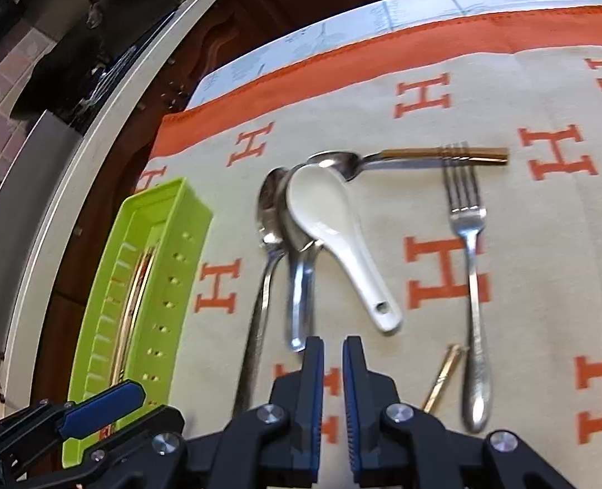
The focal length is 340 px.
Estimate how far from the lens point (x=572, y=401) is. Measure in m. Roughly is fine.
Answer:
Maybe 0.11 meters.
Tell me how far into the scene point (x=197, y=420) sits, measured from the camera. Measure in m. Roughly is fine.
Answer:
0.22 meters from the camera.
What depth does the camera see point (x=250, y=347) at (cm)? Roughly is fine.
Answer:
Approximately 22 centimeters.
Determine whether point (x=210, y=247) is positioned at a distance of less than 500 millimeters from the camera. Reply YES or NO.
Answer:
YES
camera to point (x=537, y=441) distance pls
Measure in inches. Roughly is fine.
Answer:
Approximately 4 inches.
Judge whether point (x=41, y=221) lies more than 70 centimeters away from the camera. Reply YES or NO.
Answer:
NO
